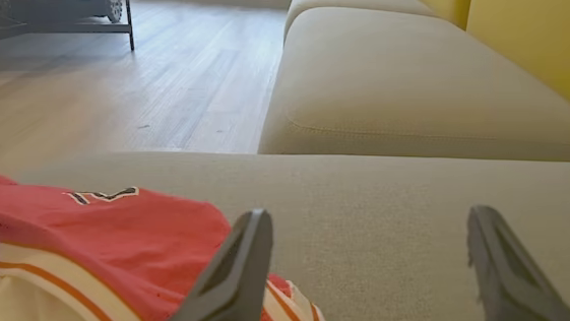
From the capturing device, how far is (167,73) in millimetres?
2017

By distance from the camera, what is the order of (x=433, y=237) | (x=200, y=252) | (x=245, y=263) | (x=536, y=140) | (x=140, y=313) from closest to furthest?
(x=245, y=263)
(x=140, y=313)
(x=200, y=252)
(x=433, y=237)
(x=536, y=140)

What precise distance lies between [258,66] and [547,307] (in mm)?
2138

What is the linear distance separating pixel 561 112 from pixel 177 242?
2.334 ft

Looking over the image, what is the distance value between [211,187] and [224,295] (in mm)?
389

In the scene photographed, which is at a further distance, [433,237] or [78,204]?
[433,237]

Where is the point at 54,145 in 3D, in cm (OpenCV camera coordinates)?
(-60.4, -4.1, 141.7)

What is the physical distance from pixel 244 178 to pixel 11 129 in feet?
4.09

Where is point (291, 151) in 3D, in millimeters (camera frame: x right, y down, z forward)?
(9, -14, 756)

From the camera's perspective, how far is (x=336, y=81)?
2.817 feet

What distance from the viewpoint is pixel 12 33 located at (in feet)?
7.16

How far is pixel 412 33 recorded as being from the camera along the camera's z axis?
1.23 meters

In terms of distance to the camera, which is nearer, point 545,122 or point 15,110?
point 545,122

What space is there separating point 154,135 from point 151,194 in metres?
1.20

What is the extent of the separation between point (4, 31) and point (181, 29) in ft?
2.69

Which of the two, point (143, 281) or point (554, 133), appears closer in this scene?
point (143, 281)

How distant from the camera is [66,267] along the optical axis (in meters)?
0.27

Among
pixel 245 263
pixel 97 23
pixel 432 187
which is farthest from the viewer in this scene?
pixel 97 23

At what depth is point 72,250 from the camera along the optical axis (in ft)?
0.90

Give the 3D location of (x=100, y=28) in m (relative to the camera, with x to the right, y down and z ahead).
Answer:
(-0.807, -0.584, 2.314)

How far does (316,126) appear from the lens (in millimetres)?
748

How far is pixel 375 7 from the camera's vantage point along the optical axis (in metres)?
1.64

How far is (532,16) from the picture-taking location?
1063 millimetres
